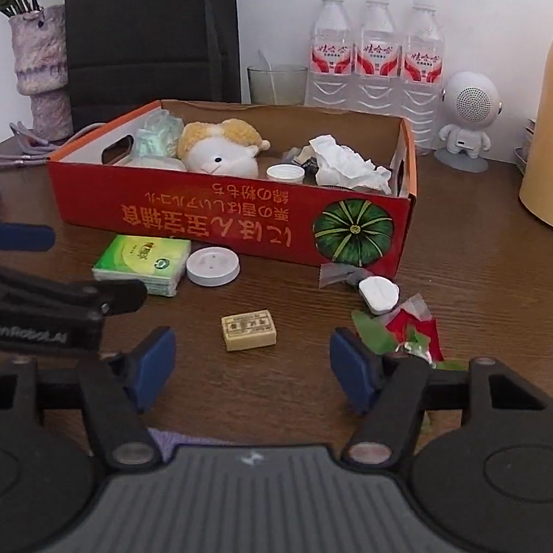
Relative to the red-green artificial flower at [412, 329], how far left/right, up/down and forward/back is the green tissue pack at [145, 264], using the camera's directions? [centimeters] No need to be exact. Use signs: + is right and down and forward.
[-16, -3, 9]
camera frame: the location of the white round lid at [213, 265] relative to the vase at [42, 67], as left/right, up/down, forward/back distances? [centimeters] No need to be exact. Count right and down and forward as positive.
[32, 30, -25]
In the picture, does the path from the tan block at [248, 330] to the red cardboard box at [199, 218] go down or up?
up
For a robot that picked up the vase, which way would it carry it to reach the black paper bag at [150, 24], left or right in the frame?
right
